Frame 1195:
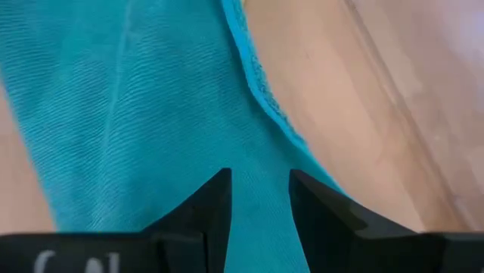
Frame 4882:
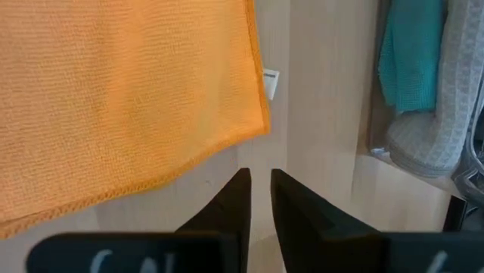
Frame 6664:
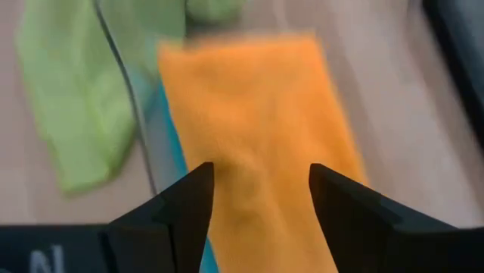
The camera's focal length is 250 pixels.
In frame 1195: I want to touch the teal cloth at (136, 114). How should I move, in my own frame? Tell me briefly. It needs 7.1 cm to the left, 1.8 cm up and 3.9 cm forward.
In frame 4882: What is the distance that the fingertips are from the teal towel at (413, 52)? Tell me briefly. About 18.1 cm.
